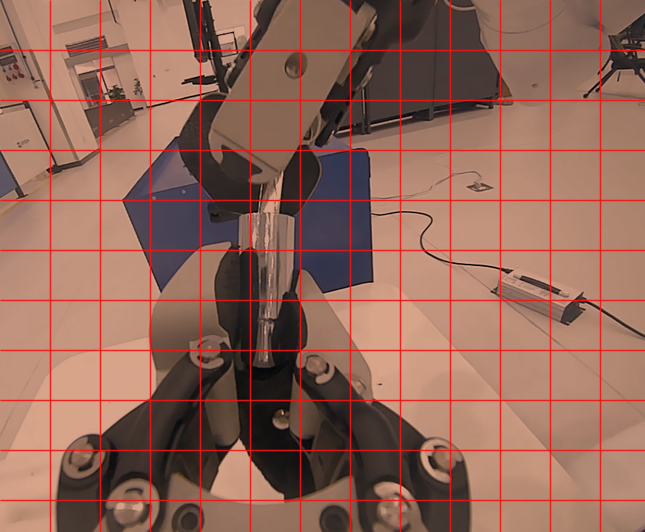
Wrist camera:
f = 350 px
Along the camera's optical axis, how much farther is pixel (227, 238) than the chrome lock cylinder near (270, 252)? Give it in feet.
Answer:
From the viewpoint, pixel (227, 238) is farther than the chrome lock cylinder near (270, 252) by approximately 1.5 feet.
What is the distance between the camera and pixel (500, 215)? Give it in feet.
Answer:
In this image, the depth of pixel (500, 215) is roughly 7.1 feet.
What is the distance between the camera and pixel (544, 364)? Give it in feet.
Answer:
The depth of pixel (544, 364) is 4.0 feet.
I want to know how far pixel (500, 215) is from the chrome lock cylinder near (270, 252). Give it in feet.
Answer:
distance from pixel (500, 215) to the chrome lock cylinder near (270, 252) is roughly 7.6 feet
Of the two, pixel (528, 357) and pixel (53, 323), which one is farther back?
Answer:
Looking at pixel (528, 357) and pixel (53, 323), the one further back is pixel (53, 323).
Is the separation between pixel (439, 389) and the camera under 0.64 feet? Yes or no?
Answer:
No.
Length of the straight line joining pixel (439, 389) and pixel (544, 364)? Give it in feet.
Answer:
The segment joining pixel (439, 389) and pixel (544, 364) has a length of 3.3 feet.
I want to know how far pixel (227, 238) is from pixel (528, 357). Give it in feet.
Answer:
The direct distance between pixel (227, 238) and pixel (528, 357) works out to 3.7 feet.
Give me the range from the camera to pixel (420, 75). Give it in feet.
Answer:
The picture puts pixel (420, 75) at a depth of 12.9 feet.
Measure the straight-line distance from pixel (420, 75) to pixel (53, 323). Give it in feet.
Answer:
The vector from pixel (420, 75) to pixel (53, 323) has a length of 13.6 feet.
